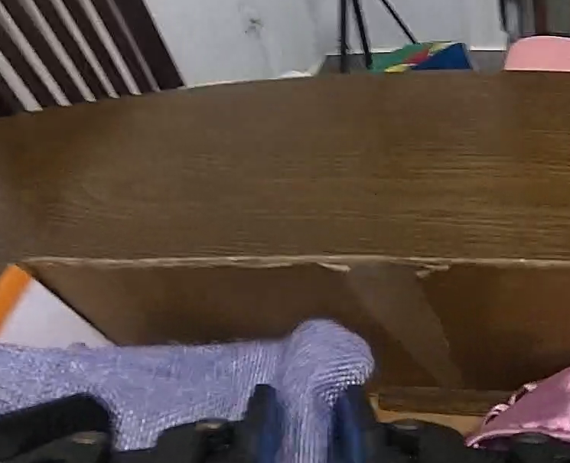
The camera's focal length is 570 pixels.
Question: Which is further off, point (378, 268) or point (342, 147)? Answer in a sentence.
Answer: Point (342, 147), it's more distant.

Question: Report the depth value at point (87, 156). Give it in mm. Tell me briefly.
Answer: About 405 mm from the camera.

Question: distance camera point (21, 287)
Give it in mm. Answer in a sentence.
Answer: That's 204 mm.

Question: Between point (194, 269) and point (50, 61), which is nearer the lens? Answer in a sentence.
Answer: I'd say point (194, 269).

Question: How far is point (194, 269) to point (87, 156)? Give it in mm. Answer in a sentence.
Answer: The distance is about 259 mm.

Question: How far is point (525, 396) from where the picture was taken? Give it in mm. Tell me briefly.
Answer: Estimated at 141 mm.

